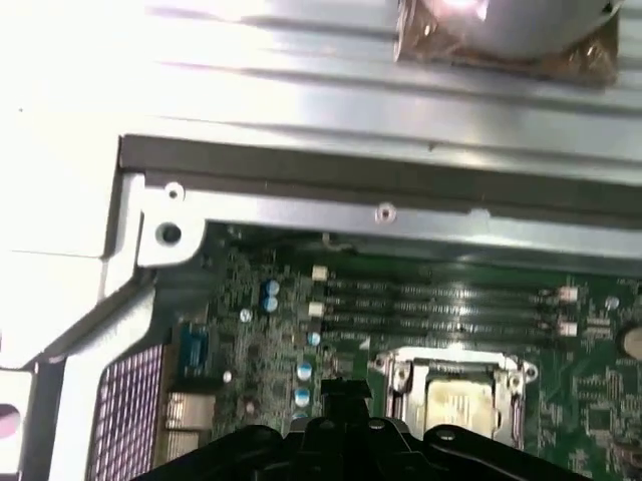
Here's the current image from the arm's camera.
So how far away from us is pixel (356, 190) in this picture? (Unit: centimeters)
9.5 cm
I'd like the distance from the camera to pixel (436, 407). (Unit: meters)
0.231 m
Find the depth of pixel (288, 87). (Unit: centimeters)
27.2 cm
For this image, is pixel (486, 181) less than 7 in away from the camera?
yes
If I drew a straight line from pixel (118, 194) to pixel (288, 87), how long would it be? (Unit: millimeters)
207 mm
